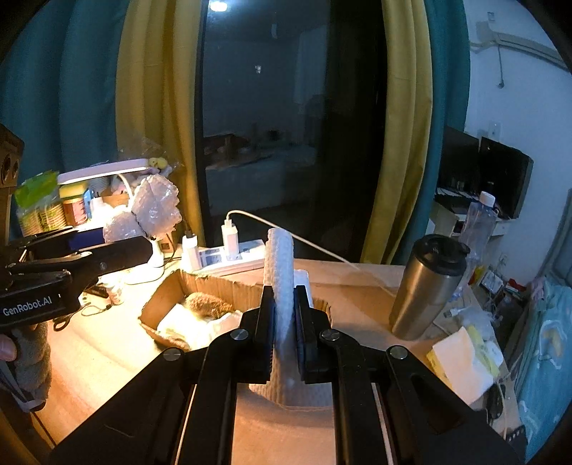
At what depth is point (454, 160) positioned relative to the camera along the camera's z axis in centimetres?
98.2

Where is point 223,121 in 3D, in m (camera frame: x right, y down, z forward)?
(-0.208, -0.390, 0.678)

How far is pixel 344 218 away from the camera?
1.012 m

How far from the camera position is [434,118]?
0.634 m

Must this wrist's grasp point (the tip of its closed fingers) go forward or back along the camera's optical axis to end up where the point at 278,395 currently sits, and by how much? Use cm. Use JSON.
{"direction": "back", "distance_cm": 4.7}

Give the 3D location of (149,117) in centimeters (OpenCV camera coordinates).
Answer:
(-34.7, -30.2, 43.7)

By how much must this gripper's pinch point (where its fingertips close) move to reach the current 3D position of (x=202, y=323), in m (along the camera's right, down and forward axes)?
(-0.122, 0.099, 0.169)

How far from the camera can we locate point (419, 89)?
0.569 m

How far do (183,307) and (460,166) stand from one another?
5.100 ft

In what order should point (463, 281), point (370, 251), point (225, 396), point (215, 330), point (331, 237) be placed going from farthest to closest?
point (331, 237) > point (370, 251) > point (463, 281) > point (215, 330) > point (225, 396)

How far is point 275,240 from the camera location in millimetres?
132

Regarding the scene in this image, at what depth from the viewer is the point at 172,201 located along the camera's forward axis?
0.139 metres

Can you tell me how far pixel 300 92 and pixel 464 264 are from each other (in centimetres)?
81.7

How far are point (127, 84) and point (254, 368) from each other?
629mm

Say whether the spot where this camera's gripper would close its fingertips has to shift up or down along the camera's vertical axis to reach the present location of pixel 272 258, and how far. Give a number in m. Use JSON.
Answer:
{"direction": "up", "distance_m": 0.022}

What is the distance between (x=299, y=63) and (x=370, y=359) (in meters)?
0.958

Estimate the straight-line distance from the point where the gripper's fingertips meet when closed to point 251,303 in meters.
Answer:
0.224

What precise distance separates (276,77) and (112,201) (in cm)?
70.0

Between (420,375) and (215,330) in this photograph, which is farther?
(215,330)

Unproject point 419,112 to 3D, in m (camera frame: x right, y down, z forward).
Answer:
(0.516, -0.457, 0.622)

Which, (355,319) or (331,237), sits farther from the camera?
(331,237)

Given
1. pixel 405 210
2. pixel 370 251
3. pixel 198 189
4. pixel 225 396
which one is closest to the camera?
pixel 225 396

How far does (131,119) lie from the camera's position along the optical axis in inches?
15.77

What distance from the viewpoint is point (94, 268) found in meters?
0.091

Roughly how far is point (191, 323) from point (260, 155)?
0.667 m

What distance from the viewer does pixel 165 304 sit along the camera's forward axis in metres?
0.318
